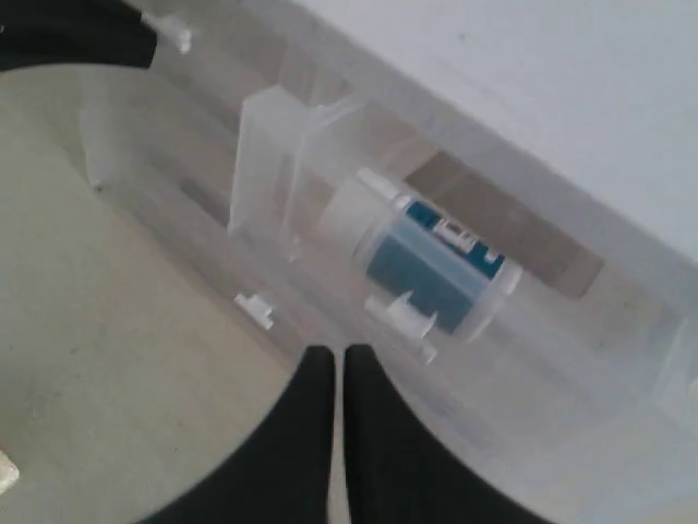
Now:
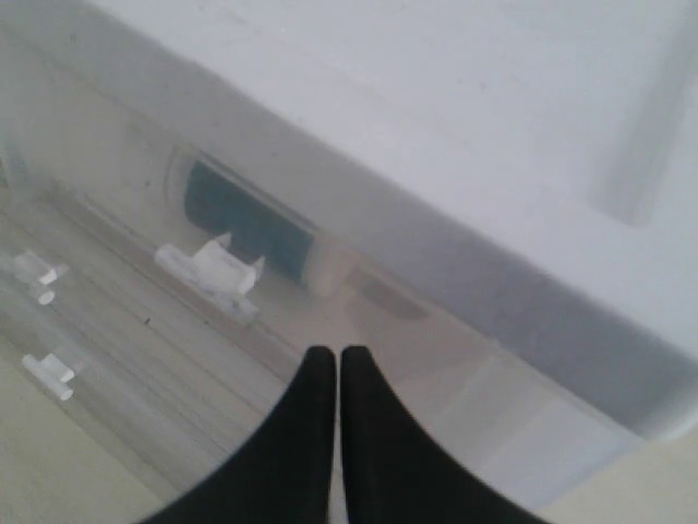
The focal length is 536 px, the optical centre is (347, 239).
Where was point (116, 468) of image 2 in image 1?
[274, 360]
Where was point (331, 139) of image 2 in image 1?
[543, 155]
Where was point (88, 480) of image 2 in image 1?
[256, 366]
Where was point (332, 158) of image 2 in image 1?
[542, 165]
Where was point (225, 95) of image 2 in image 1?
[481, 126]
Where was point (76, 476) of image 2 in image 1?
[248, 362]
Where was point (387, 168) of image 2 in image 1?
[573, 172]
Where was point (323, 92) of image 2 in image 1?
[533, 128]
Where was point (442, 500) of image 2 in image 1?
on the gripper
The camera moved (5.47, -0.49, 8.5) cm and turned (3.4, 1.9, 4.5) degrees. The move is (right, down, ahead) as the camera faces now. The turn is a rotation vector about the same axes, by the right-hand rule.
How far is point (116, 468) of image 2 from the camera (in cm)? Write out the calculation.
Same point in image 1: (274, 360)
Lens distortion: small
Without the rotation = (274, 360) rotated by (-3.4, -1.9, -4.5) degrees = (266, 401)
Disparity in x = 266 - 116 = 150 px
Pixels from centre = 266 - 347 = -81 px
Depth = (focal length · move right - pixels from centre · move ahead) / disparity = (536 · 5.47 - (-81) · 8.5) / 150 = (2931.92 - (-688.5)) / 150 = 3620.42 / 150 = 24.1 cm
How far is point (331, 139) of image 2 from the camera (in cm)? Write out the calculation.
Same point in image 1: (543, 155)
Lens distortion: small
Without the rotation = (543, 155) rotated by (-3.4, -1.9, -4.5) degrees = (516, 174)
Disparity in x = 516 - 331 = 185 px
Pixels from centre = 516 - 347 = 169 px
Depth = (focal length · move right - pixels from centre · move ahead) / disparity = (536 · 5.47 - 169 · 8.5) / 185 = (2931.92 - 1436.5) / 185 = 1495.42 / 185 = 8.1 cm
